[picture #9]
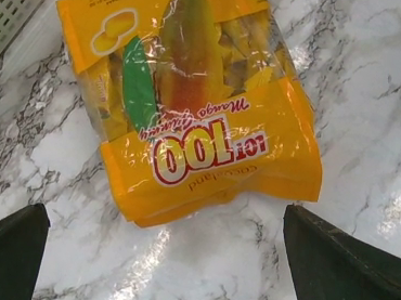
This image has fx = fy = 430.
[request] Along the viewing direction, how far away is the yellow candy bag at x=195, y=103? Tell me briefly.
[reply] 0.251 metres, roughly.
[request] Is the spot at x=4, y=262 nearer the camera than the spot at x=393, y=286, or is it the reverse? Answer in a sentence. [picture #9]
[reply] The spot at x=393, y=286 is in front.
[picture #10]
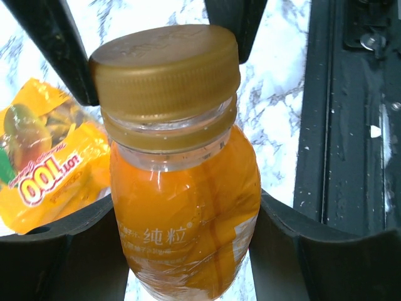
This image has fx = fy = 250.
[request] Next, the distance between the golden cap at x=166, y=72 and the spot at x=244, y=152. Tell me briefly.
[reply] Roughly 0.045 metres in a straight line.
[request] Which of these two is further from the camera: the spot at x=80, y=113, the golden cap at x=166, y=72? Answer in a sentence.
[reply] The spot at x=80, y=113 sits farther back.
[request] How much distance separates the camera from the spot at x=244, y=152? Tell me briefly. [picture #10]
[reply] Around 0.087 metres.
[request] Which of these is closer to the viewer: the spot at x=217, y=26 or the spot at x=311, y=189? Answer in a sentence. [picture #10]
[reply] The closer one is the spot at x=217, y=26.
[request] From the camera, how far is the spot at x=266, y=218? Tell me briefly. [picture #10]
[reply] Around 0.093 metres.
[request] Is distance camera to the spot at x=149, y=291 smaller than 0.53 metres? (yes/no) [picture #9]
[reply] Yes
